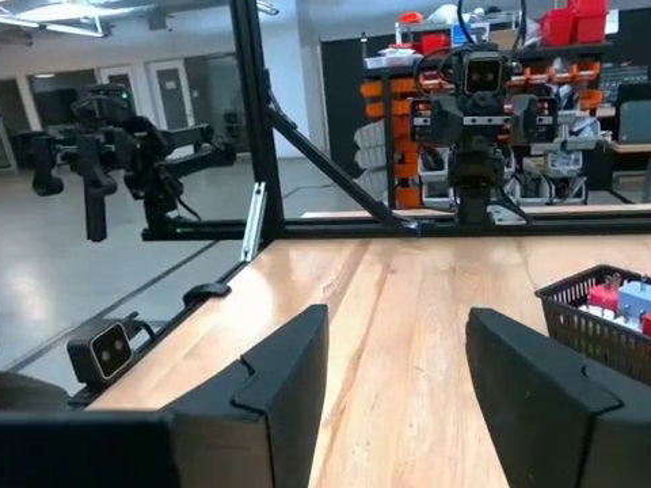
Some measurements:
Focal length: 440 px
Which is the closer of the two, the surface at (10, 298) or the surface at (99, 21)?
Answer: the surface at (10, 298)
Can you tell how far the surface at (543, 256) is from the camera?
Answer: 25.1 in
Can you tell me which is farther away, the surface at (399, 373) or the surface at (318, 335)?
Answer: the surface at (399, 373)
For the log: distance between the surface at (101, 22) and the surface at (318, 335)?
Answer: 224.0 in
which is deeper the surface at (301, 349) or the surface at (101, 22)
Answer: the surface at (101, 22)
